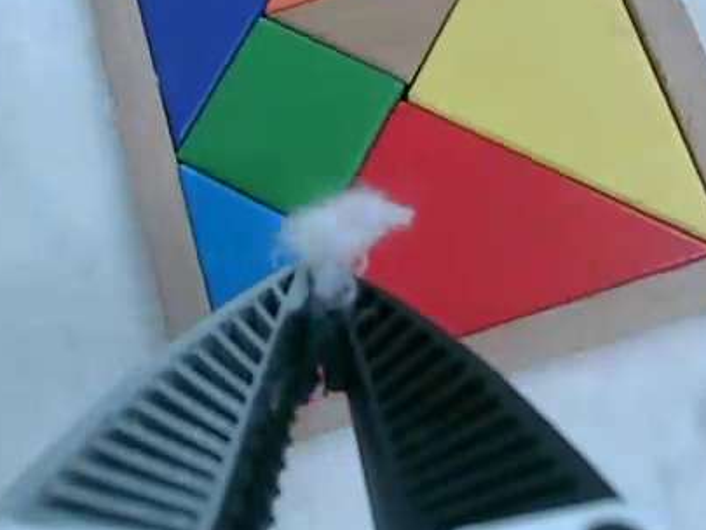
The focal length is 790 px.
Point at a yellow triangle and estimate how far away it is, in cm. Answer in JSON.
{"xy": [556, 60], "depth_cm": 16.4}
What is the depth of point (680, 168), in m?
0.16
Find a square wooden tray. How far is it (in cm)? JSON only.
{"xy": [108, 42], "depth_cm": 17.7}
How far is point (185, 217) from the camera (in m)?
0.17
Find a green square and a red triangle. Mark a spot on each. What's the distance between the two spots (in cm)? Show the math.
Green square: at (290, 112), depth ≈ 16.5 cm
Red triangle: at (515, 229), depth ≈ 15.6 cm
Gap in the image plane ≈ 5.1 cm
Depth gap = 16.5 − 15.6 = 0.9 cm
Straight-line distance = √(gap in the image plane² + depth gap²) = √(5.1² + 0.9²) = 5.2 cm
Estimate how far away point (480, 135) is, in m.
0.16
